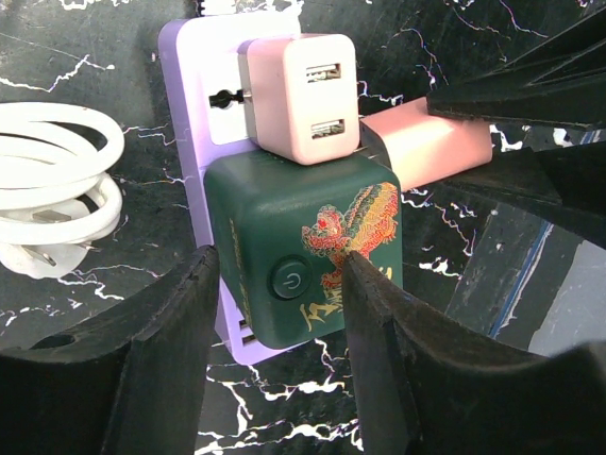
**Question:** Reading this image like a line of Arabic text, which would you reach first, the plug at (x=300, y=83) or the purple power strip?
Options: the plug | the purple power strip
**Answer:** the plug

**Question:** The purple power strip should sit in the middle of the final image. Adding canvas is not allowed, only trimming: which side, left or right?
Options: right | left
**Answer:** right

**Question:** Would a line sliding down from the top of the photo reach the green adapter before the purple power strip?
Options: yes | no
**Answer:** no

